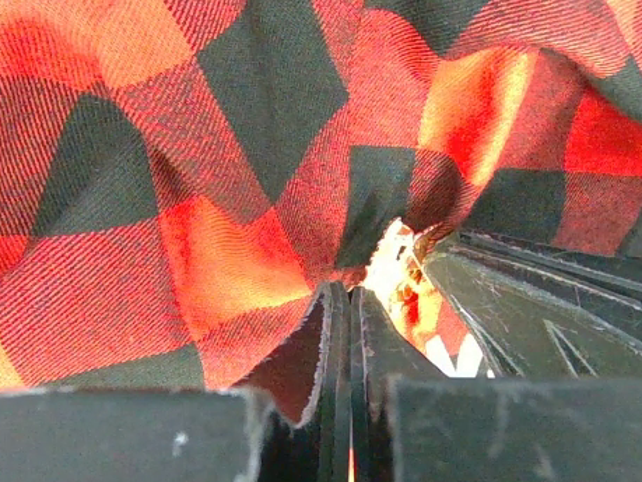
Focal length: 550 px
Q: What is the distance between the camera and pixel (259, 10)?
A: It's 12.0 cm away.
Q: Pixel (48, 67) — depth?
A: Estimated at 10.7 cm.
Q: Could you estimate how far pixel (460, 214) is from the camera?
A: I'd estimate 16.5 cm.
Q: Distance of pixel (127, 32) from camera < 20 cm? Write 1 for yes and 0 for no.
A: 1
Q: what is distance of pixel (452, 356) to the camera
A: About 19.4 cm.
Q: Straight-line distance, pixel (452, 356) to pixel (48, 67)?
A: Approximately 15.1 cm.
